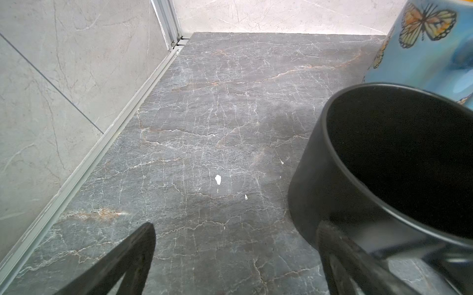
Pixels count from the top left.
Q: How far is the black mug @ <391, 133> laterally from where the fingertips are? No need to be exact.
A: Maybe 11 cm right.
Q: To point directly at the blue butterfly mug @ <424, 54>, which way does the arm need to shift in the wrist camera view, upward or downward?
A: Shift up, then it points at the blue butterfly mug @ <424, 54>.
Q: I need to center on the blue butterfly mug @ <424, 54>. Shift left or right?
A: Pretty sure it's right.
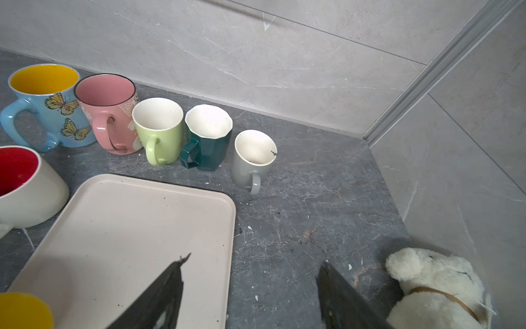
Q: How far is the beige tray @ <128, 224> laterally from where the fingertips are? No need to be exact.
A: Maybe 21 cm left.
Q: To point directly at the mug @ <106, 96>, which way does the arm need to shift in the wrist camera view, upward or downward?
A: Shift up, then it points at the mug @ <106, 96>.
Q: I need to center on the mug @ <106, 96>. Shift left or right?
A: Pretty sure it's left.
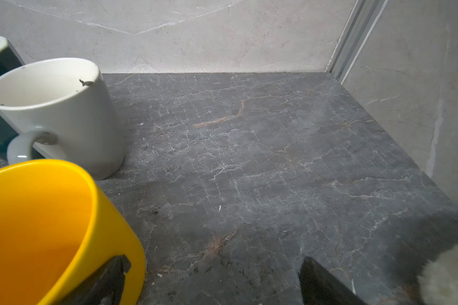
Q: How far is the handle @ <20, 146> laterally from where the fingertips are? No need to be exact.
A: Maybe 13 cm left.
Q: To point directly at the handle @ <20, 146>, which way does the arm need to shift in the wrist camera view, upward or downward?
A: Shift up, then it points at the handle @ <20, 146>.
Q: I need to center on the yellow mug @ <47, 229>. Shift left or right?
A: Pretty sure it's left.
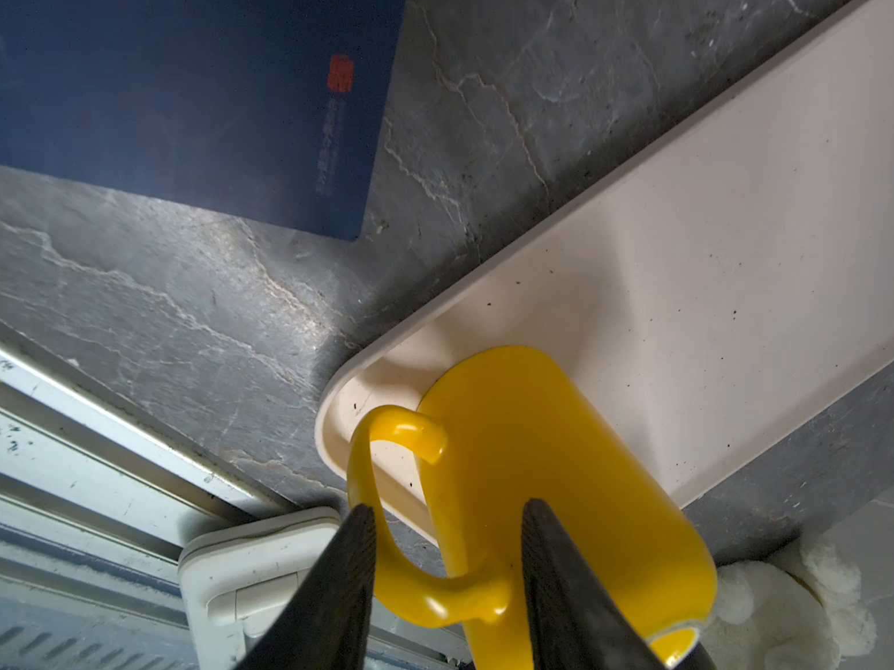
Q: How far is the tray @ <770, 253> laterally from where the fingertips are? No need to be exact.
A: Maybe 17 cm right.
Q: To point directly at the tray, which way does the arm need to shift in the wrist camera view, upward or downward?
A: Shift up, then it points at the tray.
